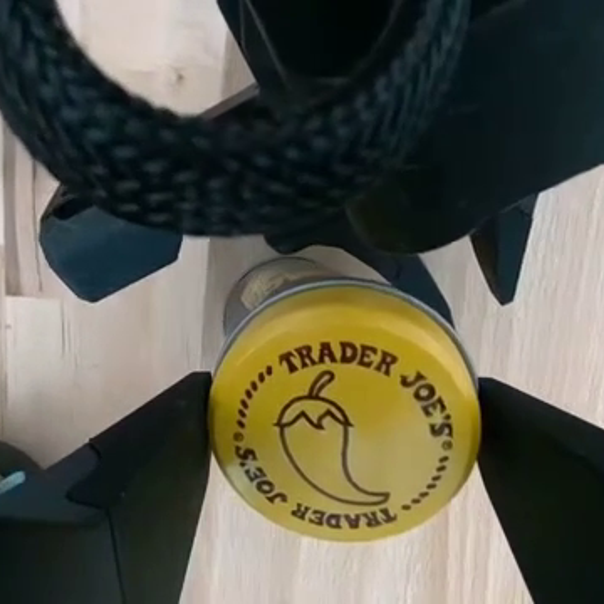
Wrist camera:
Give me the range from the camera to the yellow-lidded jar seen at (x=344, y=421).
Roughly 94 millimeters.
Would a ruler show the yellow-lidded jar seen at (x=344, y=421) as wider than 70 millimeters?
Nope.
